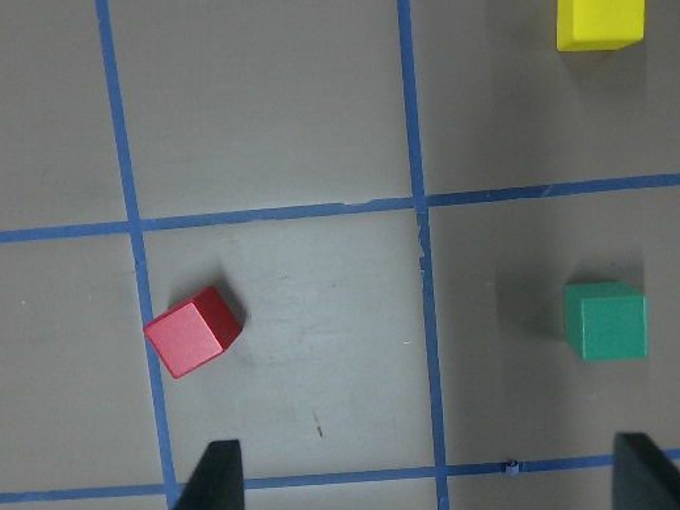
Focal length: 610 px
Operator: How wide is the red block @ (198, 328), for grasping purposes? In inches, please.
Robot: 2.5 in.
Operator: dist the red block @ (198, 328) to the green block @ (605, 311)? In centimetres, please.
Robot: 31.3 cm.
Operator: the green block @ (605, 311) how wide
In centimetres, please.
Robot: 6.1 cm.
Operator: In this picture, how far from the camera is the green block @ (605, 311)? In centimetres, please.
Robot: 45.8 cm.
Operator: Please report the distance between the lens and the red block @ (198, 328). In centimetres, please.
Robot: 47.2 cm.
